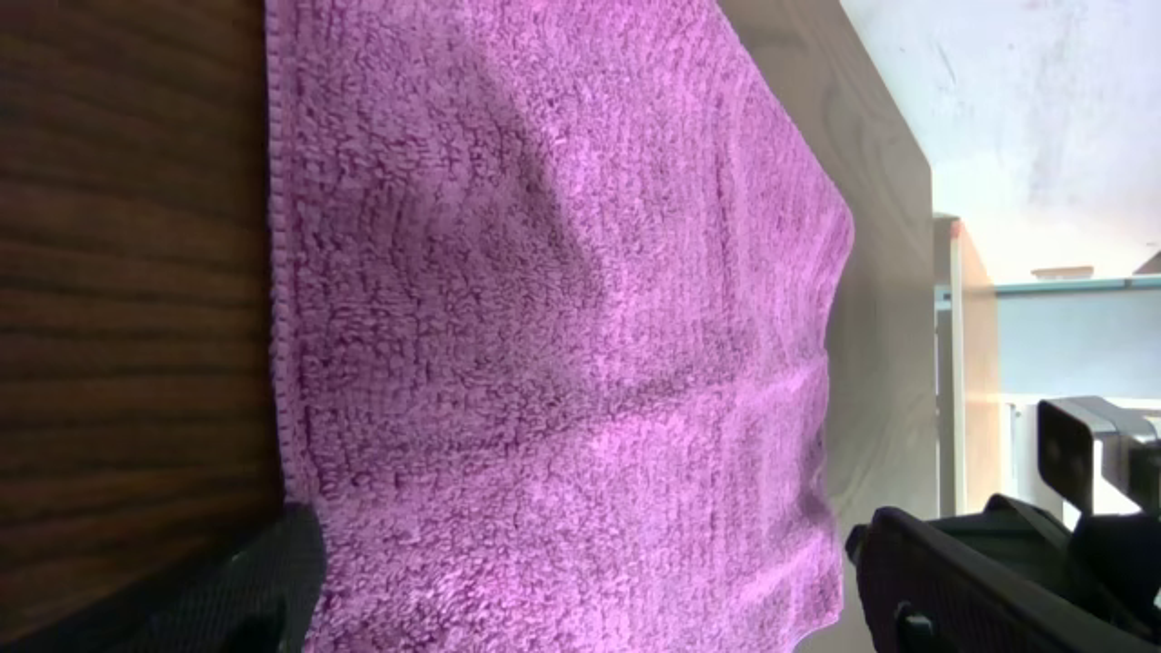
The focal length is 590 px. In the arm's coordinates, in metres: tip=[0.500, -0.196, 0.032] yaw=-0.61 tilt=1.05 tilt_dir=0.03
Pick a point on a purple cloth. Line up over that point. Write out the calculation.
Purple cloth: at (563, 218)
Going straight down, the gripper lands at: (423, 505)
Error right in the picture ≈ 0.042 m
Error up in the picture ≈ 0.067 m
Picture right, in the arm's axes = (cos(yaw), sin(yaw)) = (cos(-0.61), sin(-0.61)) = (0.820, -0.573)
Picture up, in the arm's axes = (-sin(yaw), cos(yaw)) = (0.573, 0.820)
Move = error right × picture right + error up × picture up = 0.042 × (0.820, -0.573) + 0.067 × (0.573, 0.820) = (0.073, 0.031) m
Goal = tip + move = (0.500, -0.196) + (0.073, 0.031) = (0.573, -0.165) m
Distance to move = √(0.073² + 0.031²) = 0.079 m
Lined up to begin with (within 0.02 m)? 0.079 ≥ 0.02, so no
